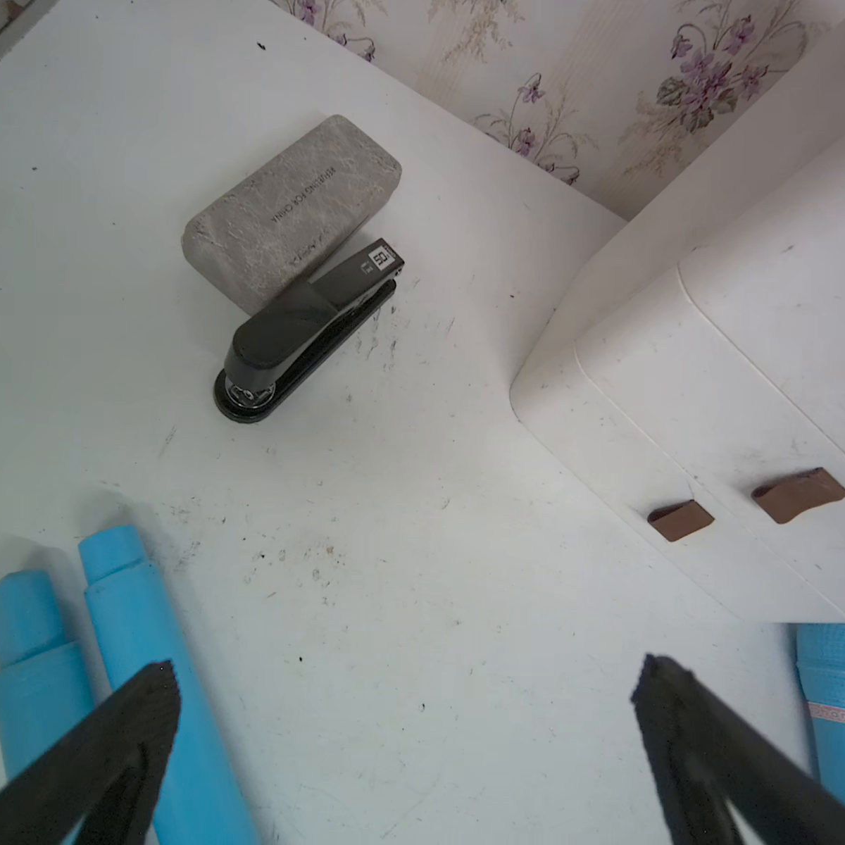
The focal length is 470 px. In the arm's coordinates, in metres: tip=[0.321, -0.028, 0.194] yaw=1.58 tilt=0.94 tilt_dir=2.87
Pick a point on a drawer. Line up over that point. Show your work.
Drawer: pixel (834, 286)
Where the gripper would land: (288, 656)
Gap right in the image: about 0.155 m
Gap up in the image: about 0.117 m
Image right, in the arm's axes = (cos(yaw), sin(yaw)) = (cos(1.58), sin(1.58)) = (-0.009, 1.000)
Image up, in the arm's axes = (-sin(yaw), cos(yaw)) = (-1.000, -0.009)
Move = gap right * image right + gap up * image up = 0.155 * (-0.009, 1.000) + 0.117 * (-1.000, -0.009) = (-0.118, 0.154) m
Goal = tip + move = (0.321, -0.028) + (-0.118, 0.154) = (0.203, 0.126) m
Length of the move = sqrt((-0.118)^2 + 0.154^2) = 0.194 m
Lined up to begin with (within 0.02 m)? 0.194 >= 0.02, so no
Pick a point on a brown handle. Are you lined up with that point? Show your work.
Brown handle: pixel (787, 497)
Where the gripper would land: (288, 656)
Gap right in the image: about 0.226 m
Gap up in the image: about 0.070 m
Image right, in the arm's axes = (cos(yaw), sin(yaw)) = (cos(1.58), sin(1.58)) = (-0.009, 1.000)
Image up, in the arm's axes = (-sin(yaw), cos(yaw)) = (-1.000, -0.009)
Move = gap right * image right + gap up * image up = 0.226 * (-0.009, 1.000) + 0.070 * (-1.000, -0.009) = (-0.072, 0.225) m
Goal = tip + move = (0.321, -0.028) + (-0.072, 0.225) = (0.249, 0.197) m
Length of the move = sqrt((-0.072)^2 + 0.225^2) = 0.236 m
Lined up (within 0.02 m)? 0.236 >= 0.02, so no
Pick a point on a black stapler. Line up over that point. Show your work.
Black stapler: pixel (317, 312)
Where the gripper would land: (288, 656)
Gap right in the image: about -0.007 m (as if seen from straight overhead; perspective puts the point's pixel right of the landing spot)
Gap up in the image: about 0.166 m
Image right, in the arm's axes = (cos(yaw), sin(yaw)) = (cos(1.58), sin(1.58)) = (-0.009, 1.000)
Image up, in the arm's axes = (-sin(yaw), cos(yaw)) = (-1.000, -0.009)
Move = gap right * image right + gap up * image up = -0.007 * (-0.009, 1.000) + 0.166 * (-1.000, -0.009) = (-0.166, -0.008) m
Goal = tip + move = (0.321, -0.028) + (-0.166, -0.008) = (0.155, -0.036) m
Length of the move = sqrt((-0.166)^2 + (-0.008)^2) = 0.166 m
Lined up to begin with (within 0.02 m)? 0.166 >= 0.02, so no
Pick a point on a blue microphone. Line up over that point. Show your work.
Blue microphone: pixel (829, 646)
Where the gripper would land: (288, 656)
Gap right in the image: about 0.382 m
Gap up in the image: about 0.002 m
Image right, in the arm's axes = (cos(yaw), sin(yaw)) = (cos(1.58), sin(1.58)) = (-0.009, 1.000)
Image up, in the arm's axes = (-sin(yaw), cos(yaw)) = (-1.000, -0.009)
Move = gap right * image right + gap up * image up = 0.382 * (-0.009, 1.000) + 0.002 * (-1.000, -0.009) = (-0.005, 0.382) m
Goal = tip + move = (0.321, -0.028) + (-0.005, 0.382) = (0.316, 0.354) m
Length of the move = sqrt((-0.005)^2 + 0.382^2) = 0.382 m
Lined up to begin with (within 0.02 m)? 0.382 >= 0.02, so no
